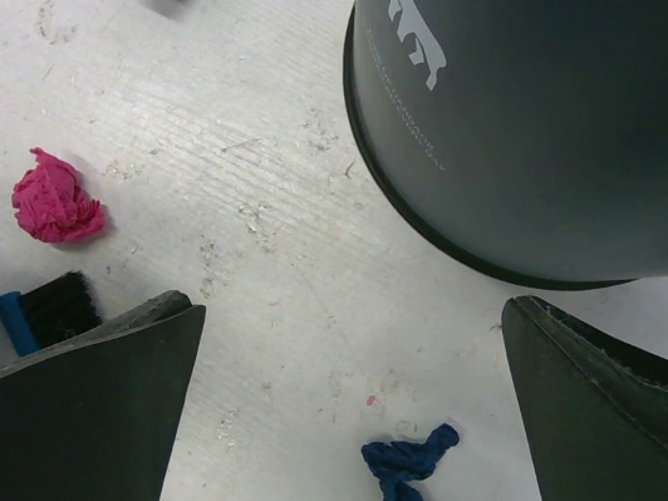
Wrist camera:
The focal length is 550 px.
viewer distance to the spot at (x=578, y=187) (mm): 138
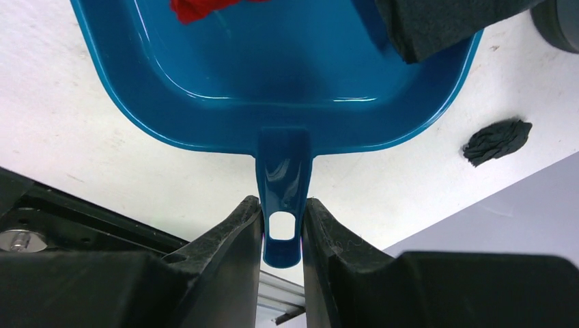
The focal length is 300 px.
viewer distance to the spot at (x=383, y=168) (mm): 259
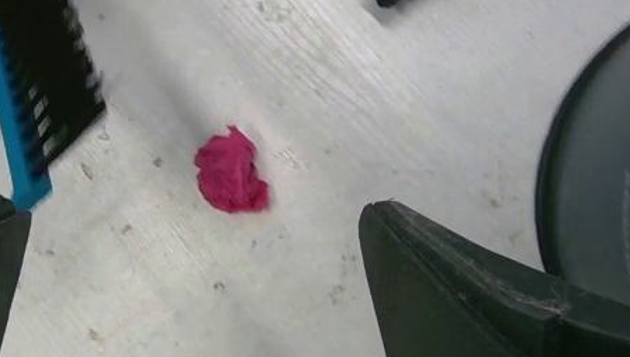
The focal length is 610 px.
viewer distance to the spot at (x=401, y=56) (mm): 334
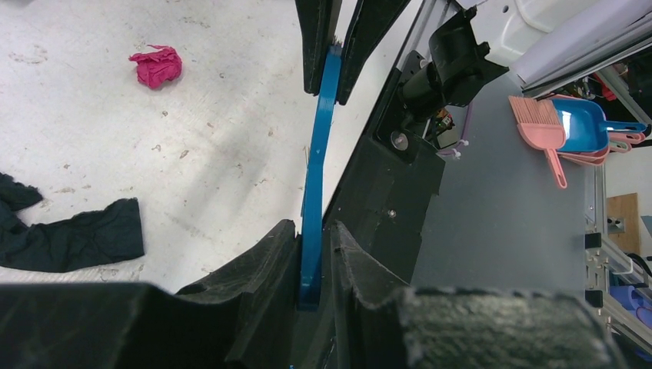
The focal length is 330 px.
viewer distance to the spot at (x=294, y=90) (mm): 407
